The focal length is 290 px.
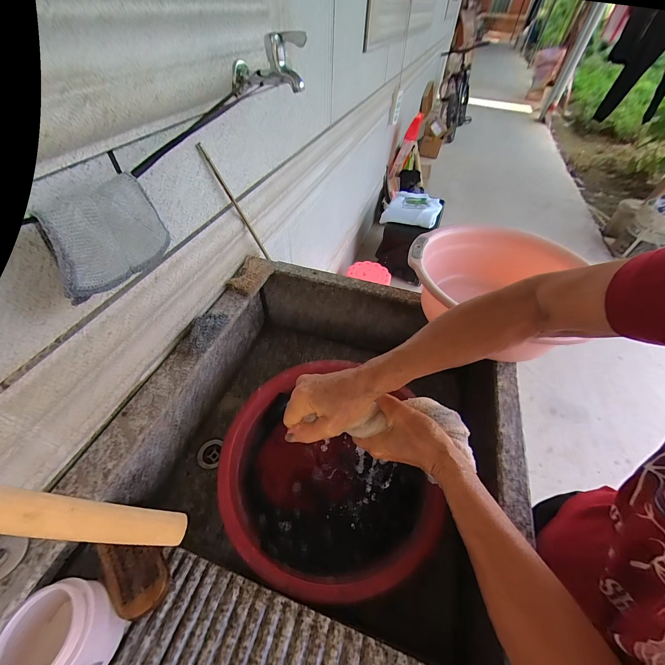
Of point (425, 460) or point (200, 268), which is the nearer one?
point (425, 460)

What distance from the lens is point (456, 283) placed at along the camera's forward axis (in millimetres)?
646

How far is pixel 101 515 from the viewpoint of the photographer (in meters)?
0.197

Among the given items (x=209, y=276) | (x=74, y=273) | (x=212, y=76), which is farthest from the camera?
(x=209, y=276)

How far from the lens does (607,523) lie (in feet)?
1.066

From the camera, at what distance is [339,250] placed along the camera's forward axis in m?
1.519

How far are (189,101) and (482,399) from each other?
0.630 m

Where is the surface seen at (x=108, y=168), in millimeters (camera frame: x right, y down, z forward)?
(-266, -195, 350)

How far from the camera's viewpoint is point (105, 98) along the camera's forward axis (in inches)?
12.08

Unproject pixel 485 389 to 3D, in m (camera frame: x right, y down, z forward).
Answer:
(0.256, 0.095, 0.492)

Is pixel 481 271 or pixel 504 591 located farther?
pixel 481 271

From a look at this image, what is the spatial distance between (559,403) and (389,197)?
1.723 meters

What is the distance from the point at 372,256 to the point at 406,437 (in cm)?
211.2

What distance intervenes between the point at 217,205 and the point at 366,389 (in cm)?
45.6

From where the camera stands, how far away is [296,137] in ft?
2.647

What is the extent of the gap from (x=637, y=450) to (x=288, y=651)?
65.12 inches

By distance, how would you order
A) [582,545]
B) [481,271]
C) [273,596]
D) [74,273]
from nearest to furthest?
[74,273], [582,545], [273,596], [481,271]

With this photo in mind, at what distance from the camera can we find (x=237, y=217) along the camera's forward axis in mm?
592

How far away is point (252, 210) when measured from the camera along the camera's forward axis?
2.086ft

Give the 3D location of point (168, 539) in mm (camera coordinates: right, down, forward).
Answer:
(-130, 163, 233)

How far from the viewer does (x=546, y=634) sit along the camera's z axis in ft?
0.647

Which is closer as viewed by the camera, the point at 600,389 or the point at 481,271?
the point at 481,271

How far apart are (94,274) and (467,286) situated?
63.8 cm
